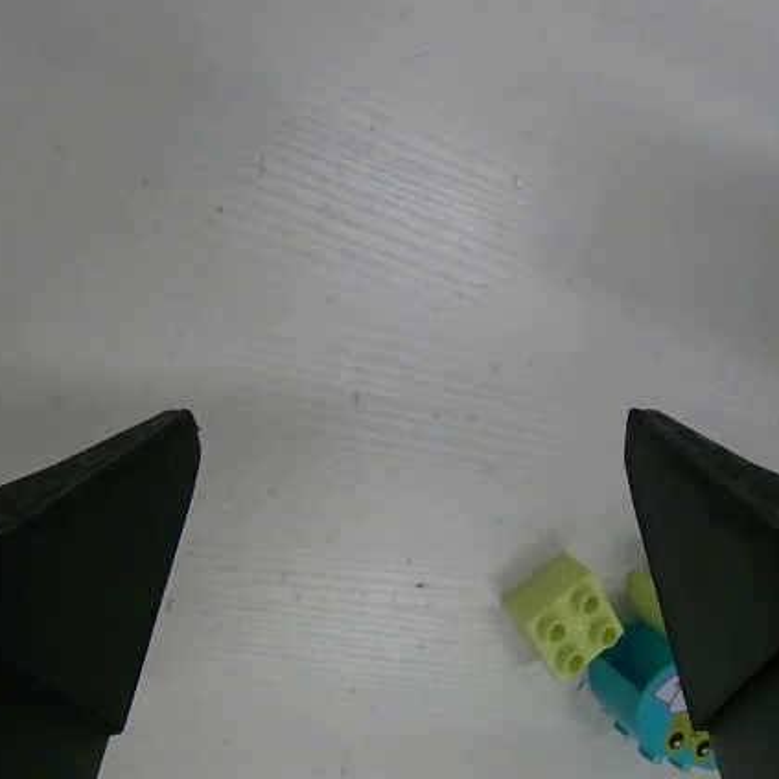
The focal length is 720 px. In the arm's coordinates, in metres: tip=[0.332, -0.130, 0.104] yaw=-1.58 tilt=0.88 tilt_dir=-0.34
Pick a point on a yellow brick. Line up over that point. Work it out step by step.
Yellow brick: pixel (562, 612)
Going straight down, the gripper lands at: (312, 377)
Offset right in the picture: about 0.087 m
Offset up in the picture: about -0.088 m
Picture right, in the arm's axes = (cos(yaw), sin(yaw)) = (cos(-1.58), sin(-1.58)) = (-0.009, -1.000)
Picture up, in the arm's axes = (-sin(yaw), cos(yaw)) = (1.000, -0.009)
Move = offset right * picture right + offset up * picture up = 0.087 * (-0.009, -1.000) + (-0.088) * (1.000, -0.009) = (-0.089, -0.086) m
Goal = tip + move = (0.332, -0.130) + (-0.089, -0.086) = (0.243, -0.216) m
Distance to move = sqrt((-0.089)^2 + (-0.086)^2) = 0.124 m
Lined up already (within 0.02 m)? 0.124 >= 0.02, so no
